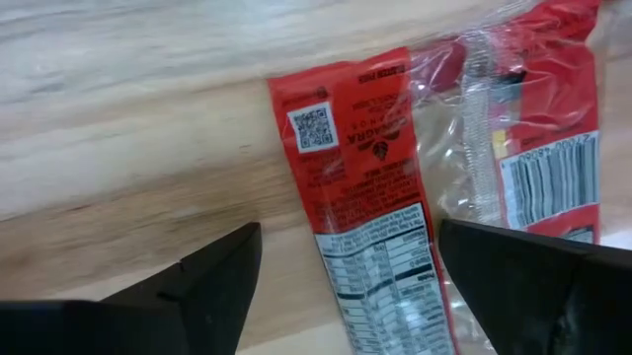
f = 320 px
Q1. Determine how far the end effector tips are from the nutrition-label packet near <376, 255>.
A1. roughly 0.5in

